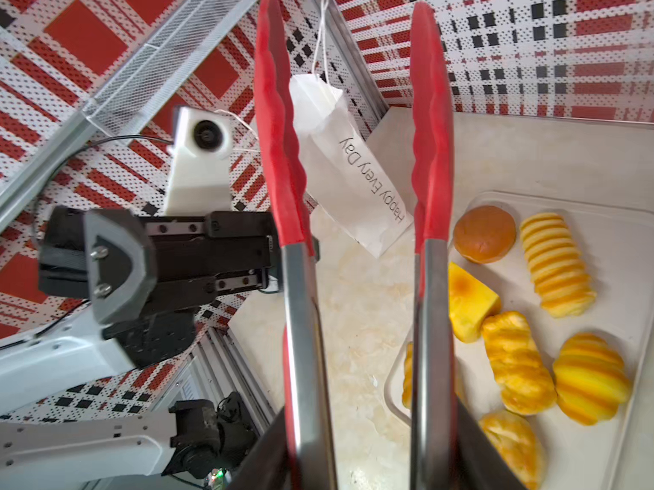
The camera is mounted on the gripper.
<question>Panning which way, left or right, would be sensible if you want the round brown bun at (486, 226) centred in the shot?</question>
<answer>Right.</answer>
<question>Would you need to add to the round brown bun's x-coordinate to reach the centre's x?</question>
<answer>No.</answer>
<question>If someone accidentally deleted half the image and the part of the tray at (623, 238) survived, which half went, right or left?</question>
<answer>Left.</answer>
